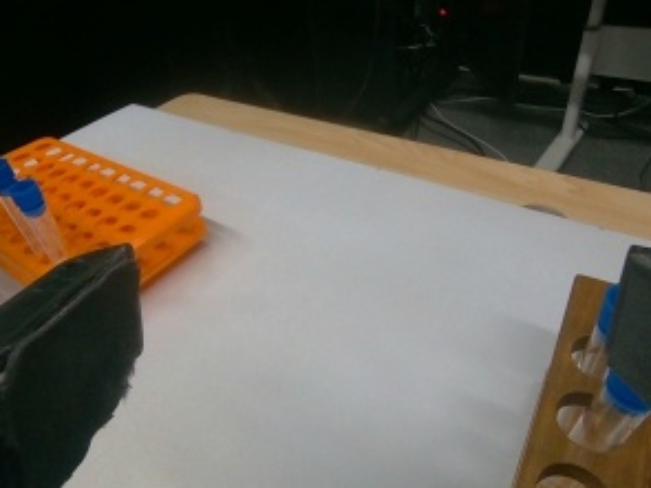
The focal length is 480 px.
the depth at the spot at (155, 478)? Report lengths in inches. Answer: ~10.0 in
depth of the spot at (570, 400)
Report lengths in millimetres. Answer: ~175 mm
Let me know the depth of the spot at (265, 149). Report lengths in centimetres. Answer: ~52.2 cm
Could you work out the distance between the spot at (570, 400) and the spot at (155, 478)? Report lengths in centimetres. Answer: ~20.7 cm
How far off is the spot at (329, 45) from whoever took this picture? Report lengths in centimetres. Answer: ~150.5 cm
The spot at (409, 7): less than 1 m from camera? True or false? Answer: false
